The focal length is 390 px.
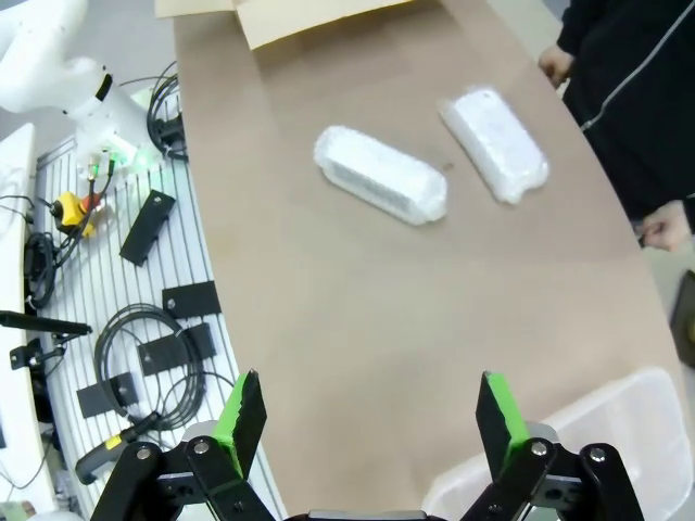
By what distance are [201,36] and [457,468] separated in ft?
2.78

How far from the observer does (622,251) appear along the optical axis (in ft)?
1.54

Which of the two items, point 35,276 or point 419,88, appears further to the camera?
point 35,276

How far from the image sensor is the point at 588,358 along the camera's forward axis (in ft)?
1.46

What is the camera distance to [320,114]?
56.3cm

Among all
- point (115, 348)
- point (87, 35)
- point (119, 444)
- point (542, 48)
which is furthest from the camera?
point (87, 35)

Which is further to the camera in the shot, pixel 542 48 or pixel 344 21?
pixel 542 48

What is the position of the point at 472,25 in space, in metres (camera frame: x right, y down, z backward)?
(0.224, -0.435, -0.584)

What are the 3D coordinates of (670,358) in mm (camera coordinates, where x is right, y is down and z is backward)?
(475, 132, -426)

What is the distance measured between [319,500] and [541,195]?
1.659 feet

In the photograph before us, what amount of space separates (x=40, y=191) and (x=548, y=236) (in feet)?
3.62

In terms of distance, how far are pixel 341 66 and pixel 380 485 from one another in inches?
24.31

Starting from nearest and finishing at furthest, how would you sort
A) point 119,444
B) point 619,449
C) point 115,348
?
point 619,449
point 119,444
point 115,348

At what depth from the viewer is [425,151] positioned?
1.746ft

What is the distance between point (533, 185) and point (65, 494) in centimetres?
101.5

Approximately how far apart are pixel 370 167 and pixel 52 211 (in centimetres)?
68.6

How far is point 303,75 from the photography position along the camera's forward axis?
23.05 inches

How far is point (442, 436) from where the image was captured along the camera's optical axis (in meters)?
0.44

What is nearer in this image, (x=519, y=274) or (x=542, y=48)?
(x=519, y=274)

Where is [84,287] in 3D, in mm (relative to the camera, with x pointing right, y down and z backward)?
(-556, 38, -700)

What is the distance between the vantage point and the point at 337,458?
0.45 m

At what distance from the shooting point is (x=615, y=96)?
1.547 feet

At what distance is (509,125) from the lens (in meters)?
0.47
